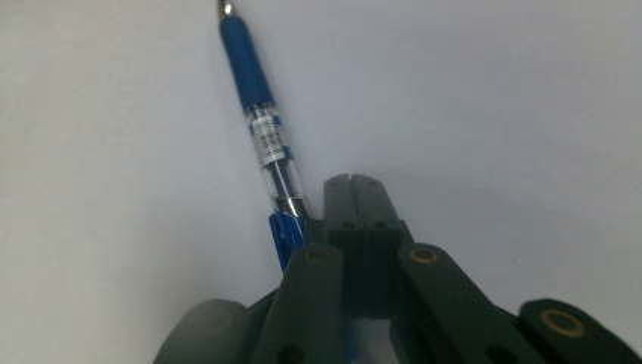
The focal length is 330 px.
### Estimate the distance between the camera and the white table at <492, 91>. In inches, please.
The white table at <492, 91> sits about 4.5 in away.

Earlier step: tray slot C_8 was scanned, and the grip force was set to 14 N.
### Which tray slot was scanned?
Tray slot C_8 was scanned.

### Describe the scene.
A blue and clear pen lies on a plain white surface. A dark gripper reaches in from the bottom of the view, covering part of the pen. Nothing else is on the surface.

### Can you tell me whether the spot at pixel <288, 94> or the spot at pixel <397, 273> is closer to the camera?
The spot at pixel <397, 273>, it seems.

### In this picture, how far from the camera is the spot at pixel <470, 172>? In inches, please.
Roughly 4.4 in from the viewpoint.

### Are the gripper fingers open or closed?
Closed

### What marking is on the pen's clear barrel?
It has a white label with fine dark printing that looks like a barcode.

